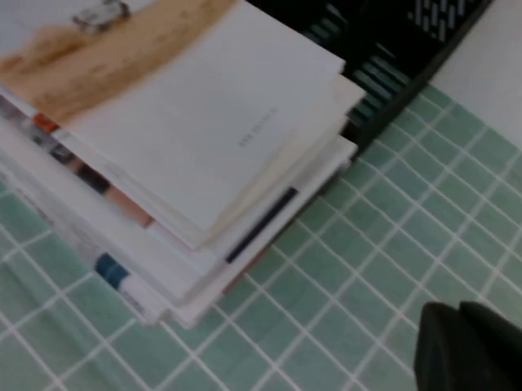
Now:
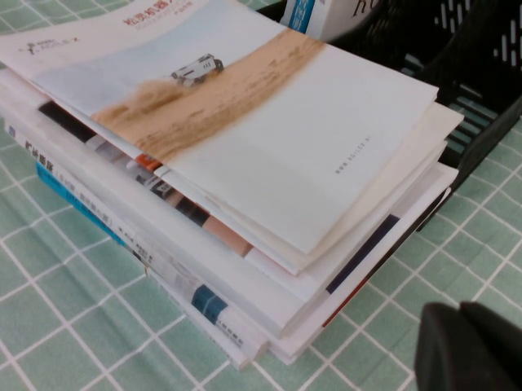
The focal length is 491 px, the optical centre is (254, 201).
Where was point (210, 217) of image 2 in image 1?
[111, 186]
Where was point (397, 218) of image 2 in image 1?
[297, 191]
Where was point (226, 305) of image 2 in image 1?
[127, 273]
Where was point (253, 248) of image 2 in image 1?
[154, 221]
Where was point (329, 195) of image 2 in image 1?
[233, 170]
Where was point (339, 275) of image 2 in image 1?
[236, 246]
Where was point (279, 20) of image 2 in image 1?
out of view
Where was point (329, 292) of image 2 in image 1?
[229, 262]
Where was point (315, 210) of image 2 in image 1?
[217, 185]
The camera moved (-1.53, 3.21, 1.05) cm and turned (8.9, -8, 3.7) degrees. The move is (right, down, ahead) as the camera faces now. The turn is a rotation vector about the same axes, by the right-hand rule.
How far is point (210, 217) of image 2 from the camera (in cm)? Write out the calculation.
Match in image 1: (111, 186)
Lens distortion: small
Without the rotation = (111, 186) rotated by (-8.9, 8, -3.7) degrees = (184, 269)
Parallax in y = 269 - 217 = 52 px
Pixels from centre = 269 - 201 = 68 px
Depth = (focal length × move down - pixels from centre × move ahead) / parallax = (491 × 3.21 - 68 × 1.05) / 52 = (1576.11 - 71.4) / 52 = 1504.71 / 52 = 28.9 cm
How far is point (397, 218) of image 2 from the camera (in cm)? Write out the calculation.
Match in image 1: (297, 191)
Lens distortion: small
Without the rotation = (297, 191) rotated by (-8.9, 8, -3.7) degrees = (370, 263)
Parallax in y = 263 - 218 = 45 px
Pixels from centre = 263 - 201 = 62 px
Depth = (focal length × move down - pixels from centre × move ahead) / parallax = (491 × 3.21 - 62 × 1.05) / 45 = (1576.11 - 65.1) / 45 = 1511.01 / 45 = 33.6 cm
